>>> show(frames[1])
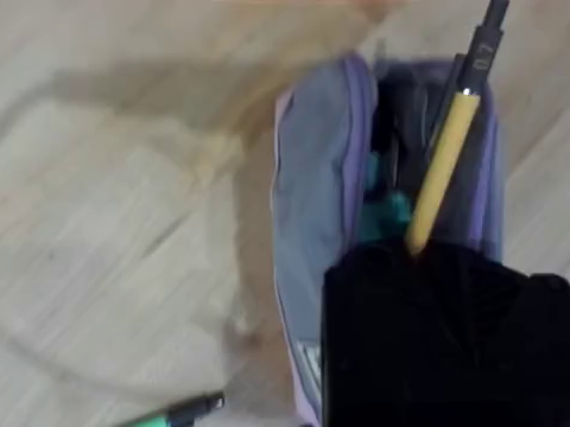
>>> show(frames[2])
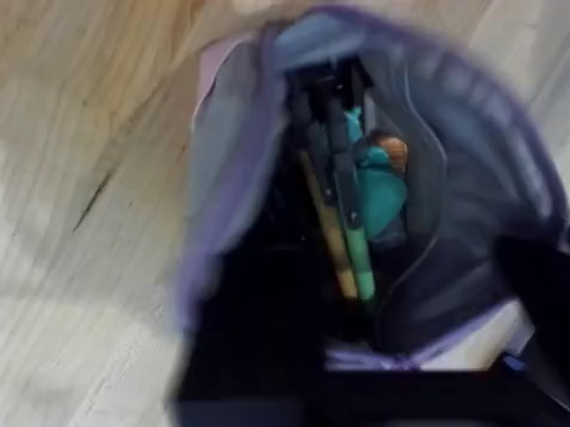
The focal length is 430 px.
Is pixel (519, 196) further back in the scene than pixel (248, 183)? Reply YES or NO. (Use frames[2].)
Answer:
YES.
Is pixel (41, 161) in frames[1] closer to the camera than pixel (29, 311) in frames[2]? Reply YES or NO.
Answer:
NO.
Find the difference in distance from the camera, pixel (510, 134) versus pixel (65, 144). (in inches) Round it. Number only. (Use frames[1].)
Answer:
2
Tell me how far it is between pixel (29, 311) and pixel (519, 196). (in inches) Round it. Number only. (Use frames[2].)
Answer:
9
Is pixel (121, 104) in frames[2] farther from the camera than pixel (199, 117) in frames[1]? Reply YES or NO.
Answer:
NO.
